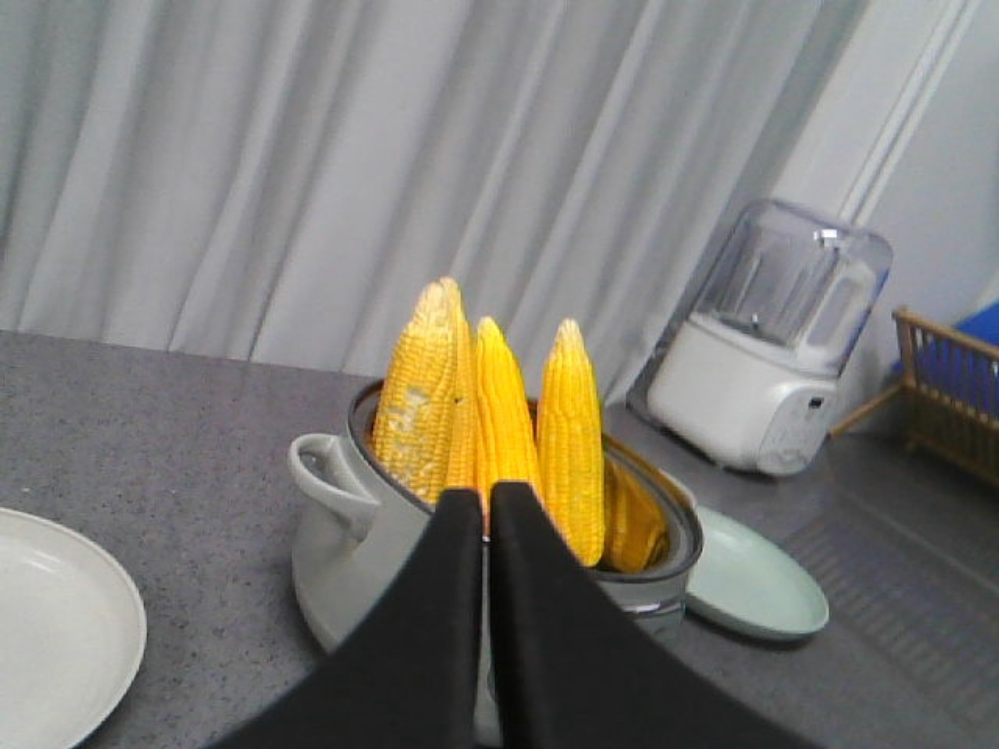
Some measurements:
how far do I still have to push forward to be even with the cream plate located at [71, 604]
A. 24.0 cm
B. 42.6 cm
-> A
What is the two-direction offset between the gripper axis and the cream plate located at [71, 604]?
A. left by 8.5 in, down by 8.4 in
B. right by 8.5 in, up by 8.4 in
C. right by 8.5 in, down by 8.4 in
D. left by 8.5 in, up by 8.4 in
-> A
